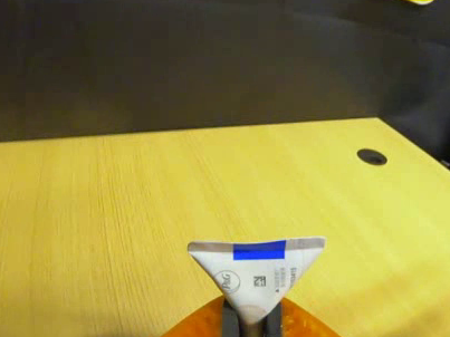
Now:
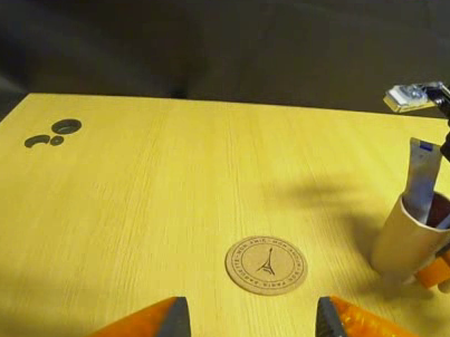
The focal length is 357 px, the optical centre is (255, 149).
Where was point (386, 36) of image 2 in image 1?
[214, 20]
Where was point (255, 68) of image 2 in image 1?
[31, 94]
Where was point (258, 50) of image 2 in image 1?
[27, 69]
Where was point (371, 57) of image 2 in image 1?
[197, 54]
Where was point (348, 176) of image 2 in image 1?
[160, 248]
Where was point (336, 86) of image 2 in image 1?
[153, 101]
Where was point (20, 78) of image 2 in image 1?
out of view
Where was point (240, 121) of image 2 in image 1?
[26, 169]
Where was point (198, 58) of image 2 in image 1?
out of view
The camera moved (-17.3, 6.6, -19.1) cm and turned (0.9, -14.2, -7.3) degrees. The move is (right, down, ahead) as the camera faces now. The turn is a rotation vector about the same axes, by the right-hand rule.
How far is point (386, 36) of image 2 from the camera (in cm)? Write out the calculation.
In image 1: (214, 20)
Lens distortion: too large to triangulate
Depth by eye ≈ 62.6 cm
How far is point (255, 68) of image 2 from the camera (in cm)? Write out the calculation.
In image 1: (31, 94)
Lens distortion: too large to triangulate
Depth by eye ≈ 65.2 cm
